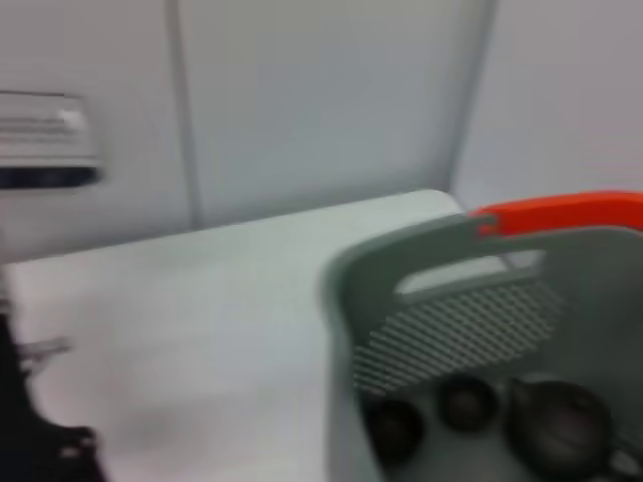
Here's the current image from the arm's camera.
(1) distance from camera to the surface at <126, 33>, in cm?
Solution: The camera is 51.7 cm from the surface at <126, 33>.
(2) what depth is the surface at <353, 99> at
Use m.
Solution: It's 0.623 m away.
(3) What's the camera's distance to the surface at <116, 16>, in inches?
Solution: Approximately 19.9 in.
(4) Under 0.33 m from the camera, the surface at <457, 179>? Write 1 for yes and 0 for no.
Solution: 0
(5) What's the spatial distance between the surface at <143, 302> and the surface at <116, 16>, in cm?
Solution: About 25.5 cm, straight-line.
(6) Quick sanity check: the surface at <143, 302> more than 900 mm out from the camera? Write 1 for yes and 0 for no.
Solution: 0
